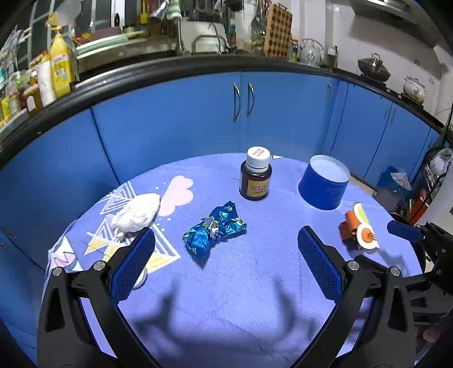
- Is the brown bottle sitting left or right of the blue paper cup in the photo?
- Left
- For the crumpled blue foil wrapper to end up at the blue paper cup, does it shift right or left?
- Right
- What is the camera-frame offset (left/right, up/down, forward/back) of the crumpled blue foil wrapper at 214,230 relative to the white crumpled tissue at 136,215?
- Right: 0.100 meters, down: 0.010 meters and back: 0.011 meters
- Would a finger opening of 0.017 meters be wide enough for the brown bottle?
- No
